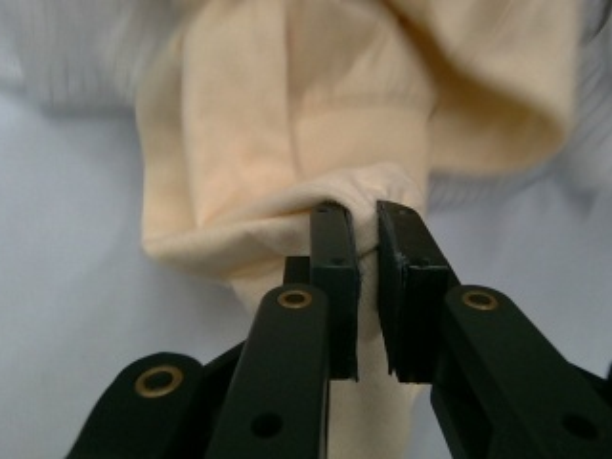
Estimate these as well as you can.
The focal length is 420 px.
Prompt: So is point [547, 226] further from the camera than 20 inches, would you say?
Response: no

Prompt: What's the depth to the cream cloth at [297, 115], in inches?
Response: 6.0 inches

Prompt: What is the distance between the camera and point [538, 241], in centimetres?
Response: 18.9 centimetres

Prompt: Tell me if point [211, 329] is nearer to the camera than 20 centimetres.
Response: yes

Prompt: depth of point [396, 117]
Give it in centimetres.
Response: 15.3 centimetres

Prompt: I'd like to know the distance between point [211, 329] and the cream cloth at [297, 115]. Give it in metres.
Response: 0.083 metres

